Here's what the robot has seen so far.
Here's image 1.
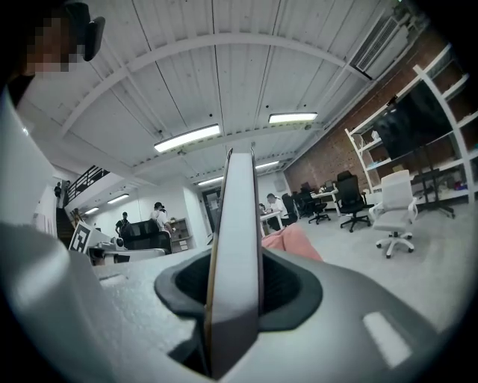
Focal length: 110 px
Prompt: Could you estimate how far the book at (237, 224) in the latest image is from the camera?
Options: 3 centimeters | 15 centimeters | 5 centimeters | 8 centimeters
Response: 8 centimeters

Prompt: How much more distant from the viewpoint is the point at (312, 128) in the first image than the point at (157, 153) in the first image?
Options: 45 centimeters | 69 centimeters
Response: 45 centimeters

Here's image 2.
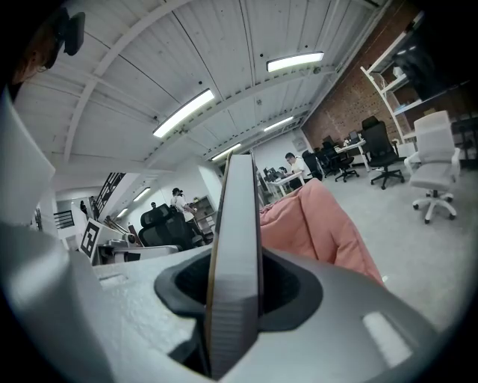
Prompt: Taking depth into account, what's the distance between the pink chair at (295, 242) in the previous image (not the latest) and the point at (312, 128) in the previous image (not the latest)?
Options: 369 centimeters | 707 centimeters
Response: 369 centimeters

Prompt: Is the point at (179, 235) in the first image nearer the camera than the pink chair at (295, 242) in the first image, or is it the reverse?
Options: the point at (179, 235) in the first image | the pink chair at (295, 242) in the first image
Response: the pink chair at (295, 242) in the first image

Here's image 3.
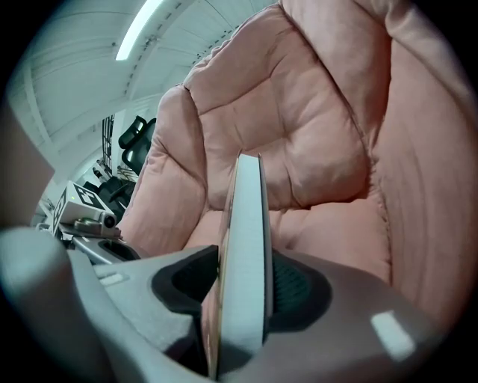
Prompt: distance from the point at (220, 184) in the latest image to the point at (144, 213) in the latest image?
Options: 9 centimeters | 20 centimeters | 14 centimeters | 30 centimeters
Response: 20 centimeters

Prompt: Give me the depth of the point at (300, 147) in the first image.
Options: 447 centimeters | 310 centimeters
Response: 447 centimeters

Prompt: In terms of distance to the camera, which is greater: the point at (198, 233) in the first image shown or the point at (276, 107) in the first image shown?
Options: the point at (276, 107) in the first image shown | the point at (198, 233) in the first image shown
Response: the point at (198, 233) in the first image shown

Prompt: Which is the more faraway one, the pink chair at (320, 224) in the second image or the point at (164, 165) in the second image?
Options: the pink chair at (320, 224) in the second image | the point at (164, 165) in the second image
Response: the point at (164, 165) in the second image

